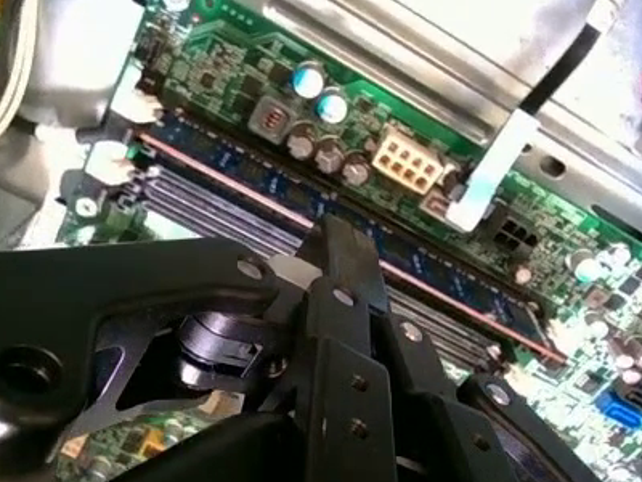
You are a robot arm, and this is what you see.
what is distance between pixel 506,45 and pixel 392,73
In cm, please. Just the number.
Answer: 3.6
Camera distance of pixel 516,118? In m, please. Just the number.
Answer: 0.178
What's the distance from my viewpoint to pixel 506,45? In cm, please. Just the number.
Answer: 19.7
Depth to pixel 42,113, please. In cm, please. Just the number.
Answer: 20.0
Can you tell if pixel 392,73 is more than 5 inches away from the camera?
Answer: yep
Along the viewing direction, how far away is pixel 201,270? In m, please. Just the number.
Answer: 0.103
